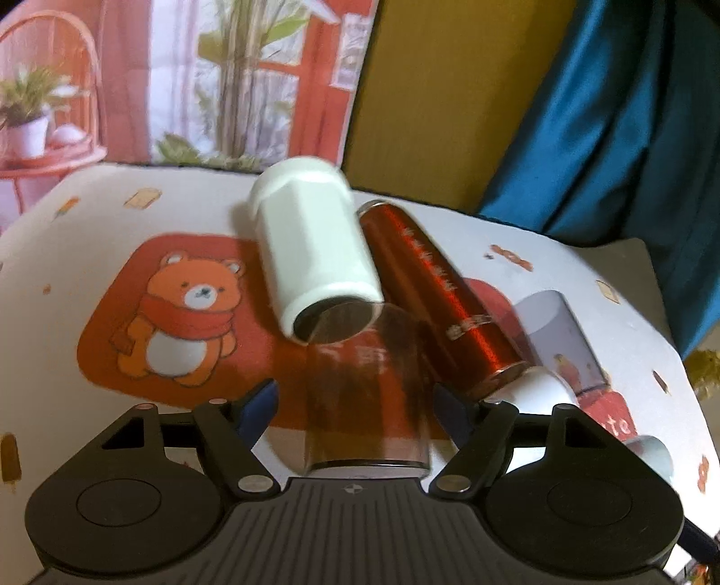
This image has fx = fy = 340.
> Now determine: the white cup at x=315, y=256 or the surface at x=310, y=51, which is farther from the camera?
the surface at x=310, y=51
